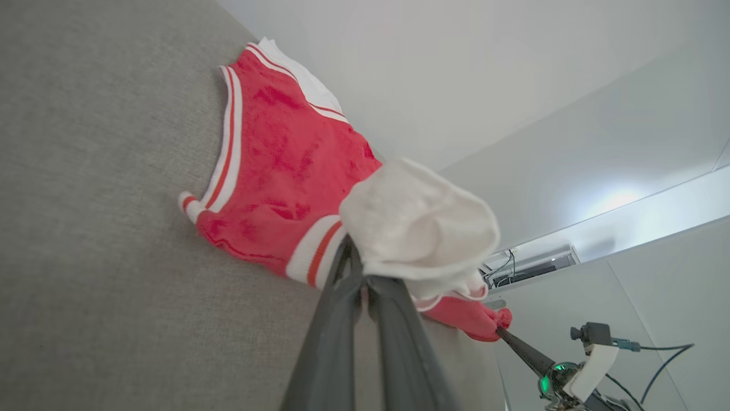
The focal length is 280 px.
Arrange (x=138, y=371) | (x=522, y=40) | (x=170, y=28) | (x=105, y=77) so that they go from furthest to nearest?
(x=522, y=40), (x=170, y=28), (x=105, y=77), (x=138, y=371)

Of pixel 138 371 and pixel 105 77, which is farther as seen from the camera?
pixel 105 77

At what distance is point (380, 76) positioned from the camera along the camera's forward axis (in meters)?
0.60

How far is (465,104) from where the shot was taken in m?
0.69

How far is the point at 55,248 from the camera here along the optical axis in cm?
12.0

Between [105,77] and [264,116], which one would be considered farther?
[264,116]

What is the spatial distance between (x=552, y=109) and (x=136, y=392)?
927 mm

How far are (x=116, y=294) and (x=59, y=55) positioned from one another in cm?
14.1

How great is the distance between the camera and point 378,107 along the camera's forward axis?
0.66 metres

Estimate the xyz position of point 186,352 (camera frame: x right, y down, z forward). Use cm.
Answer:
(-9.3, 8.3, 14.4)

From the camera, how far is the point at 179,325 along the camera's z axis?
0.478 ft

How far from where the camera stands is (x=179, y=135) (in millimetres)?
190

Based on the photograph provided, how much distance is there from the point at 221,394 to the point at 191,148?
0.15m

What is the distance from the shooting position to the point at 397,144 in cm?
76.8

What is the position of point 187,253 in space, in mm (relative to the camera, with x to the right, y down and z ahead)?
(-102, 34, 163)

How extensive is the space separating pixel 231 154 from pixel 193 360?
13.7cm

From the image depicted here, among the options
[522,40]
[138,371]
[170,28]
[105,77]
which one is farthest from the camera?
[522,40]

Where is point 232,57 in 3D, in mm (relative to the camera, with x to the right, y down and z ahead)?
(-129, -135, 276)

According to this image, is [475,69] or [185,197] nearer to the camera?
[185,197]

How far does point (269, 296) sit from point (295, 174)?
109 mm

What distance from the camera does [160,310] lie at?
14.1cm

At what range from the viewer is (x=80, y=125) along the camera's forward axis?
0.15m

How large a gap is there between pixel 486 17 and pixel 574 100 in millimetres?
391
